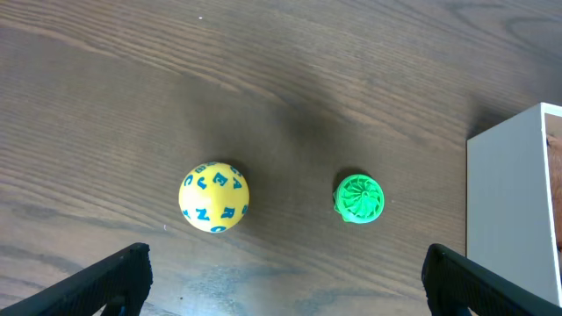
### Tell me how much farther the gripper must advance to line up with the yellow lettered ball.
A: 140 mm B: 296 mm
A

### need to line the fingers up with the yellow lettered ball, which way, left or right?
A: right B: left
B

